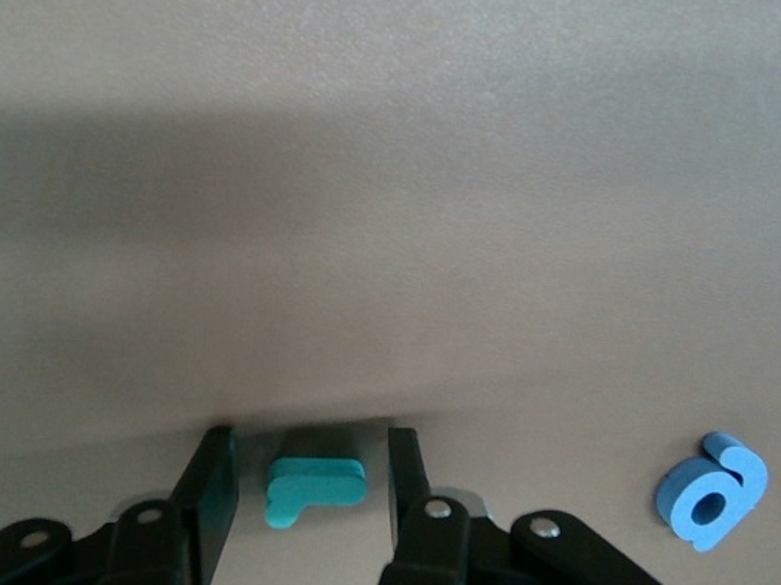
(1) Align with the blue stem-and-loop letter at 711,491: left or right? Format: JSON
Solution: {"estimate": "right"}
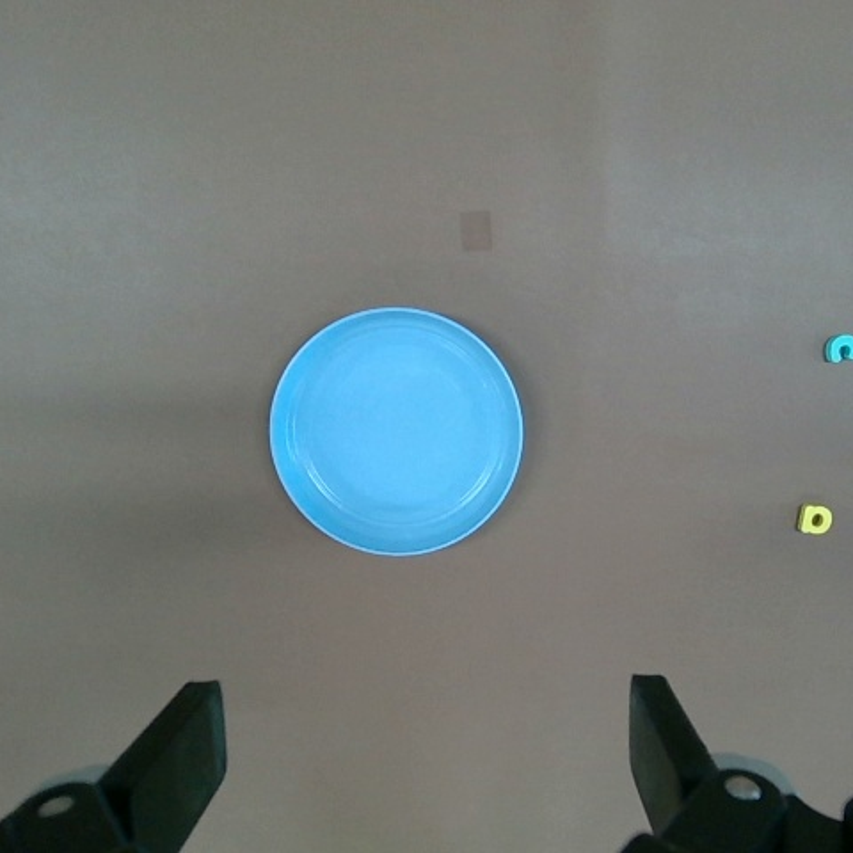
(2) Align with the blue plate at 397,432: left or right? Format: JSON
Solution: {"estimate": "left"}
